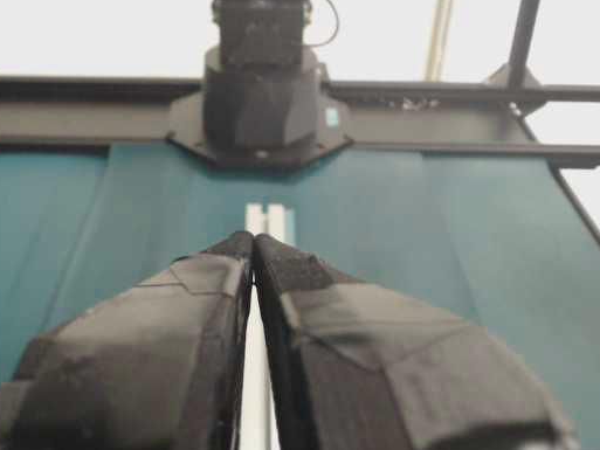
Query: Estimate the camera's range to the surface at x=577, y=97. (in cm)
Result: Approx. 99.7 centimetres.
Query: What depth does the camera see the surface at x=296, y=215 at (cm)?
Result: Approx. 72.3 centimetres.
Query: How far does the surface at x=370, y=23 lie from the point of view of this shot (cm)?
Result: Approx. 114.0 centimetres.
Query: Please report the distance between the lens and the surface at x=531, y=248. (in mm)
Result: Approx. 696 millimetres.
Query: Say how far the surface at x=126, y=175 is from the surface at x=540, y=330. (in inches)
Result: Approx. 17.2 inches.
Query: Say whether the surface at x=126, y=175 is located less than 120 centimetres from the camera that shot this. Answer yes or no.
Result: Yes.
